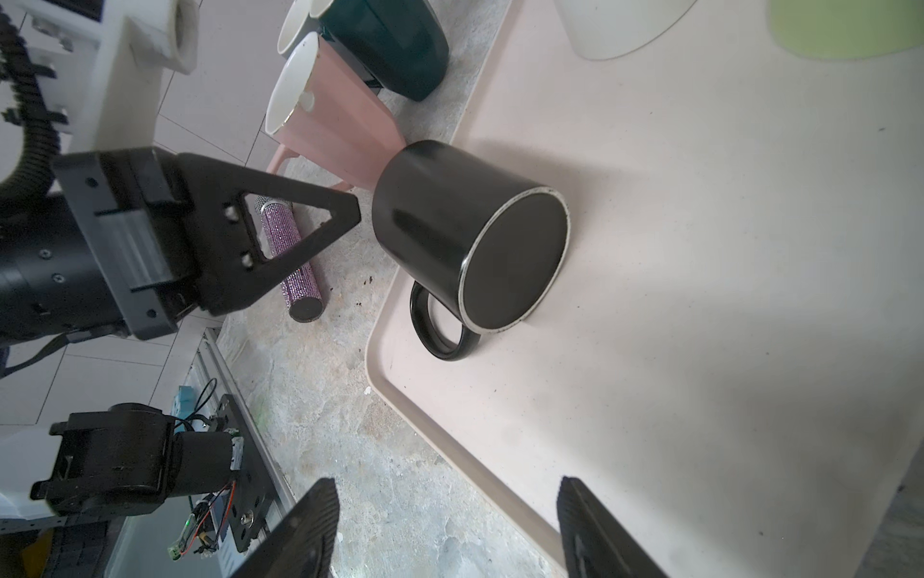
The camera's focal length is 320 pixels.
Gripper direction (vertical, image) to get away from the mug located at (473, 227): down.
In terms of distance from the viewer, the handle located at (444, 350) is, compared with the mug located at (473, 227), farther.
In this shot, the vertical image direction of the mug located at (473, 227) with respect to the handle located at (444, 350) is up.
